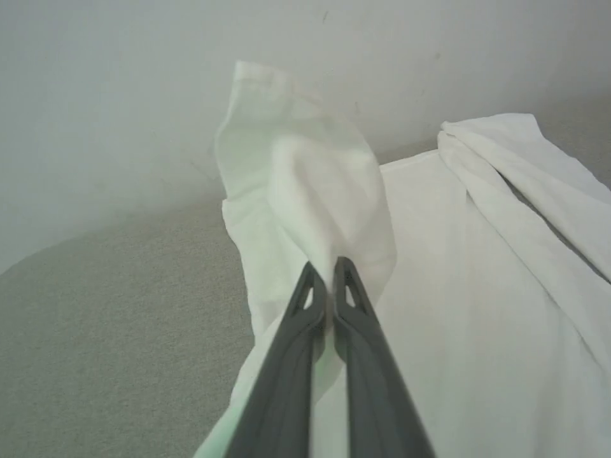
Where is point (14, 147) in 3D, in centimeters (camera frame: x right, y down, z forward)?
(-36.5, -10.2, 42.1)

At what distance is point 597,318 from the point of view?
0.590 ft

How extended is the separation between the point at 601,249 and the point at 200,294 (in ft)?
1.058

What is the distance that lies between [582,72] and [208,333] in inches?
26.81

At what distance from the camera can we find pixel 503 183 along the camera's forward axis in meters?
0.269

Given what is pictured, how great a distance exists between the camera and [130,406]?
225 millimetres

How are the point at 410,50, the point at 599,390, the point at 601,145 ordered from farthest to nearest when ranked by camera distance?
the point at 410,50 → the point at 601,145 → the point at 599,390

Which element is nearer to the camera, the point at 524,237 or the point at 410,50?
the point at 524,237

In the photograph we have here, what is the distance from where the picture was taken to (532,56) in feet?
1.464

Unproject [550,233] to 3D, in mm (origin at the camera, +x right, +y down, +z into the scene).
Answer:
(194, 3, 223)

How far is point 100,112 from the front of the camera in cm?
41.3

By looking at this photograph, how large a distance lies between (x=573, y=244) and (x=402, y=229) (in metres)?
0.135

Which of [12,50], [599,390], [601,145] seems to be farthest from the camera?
[12,50]

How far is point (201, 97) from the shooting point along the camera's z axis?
16.71 inches

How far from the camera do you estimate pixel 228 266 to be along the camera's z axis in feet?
0.924

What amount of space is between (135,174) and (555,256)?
52.4cm

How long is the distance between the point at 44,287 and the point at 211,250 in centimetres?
18.1

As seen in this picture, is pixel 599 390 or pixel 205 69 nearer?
pixel 599 390

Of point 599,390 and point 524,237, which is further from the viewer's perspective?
point 524,237

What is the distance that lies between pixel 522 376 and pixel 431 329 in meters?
0.061

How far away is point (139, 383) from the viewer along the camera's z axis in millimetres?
234

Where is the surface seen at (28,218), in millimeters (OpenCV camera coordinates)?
(-412, -15, 499)

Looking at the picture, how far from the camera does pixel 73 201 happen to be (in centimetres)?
49.6
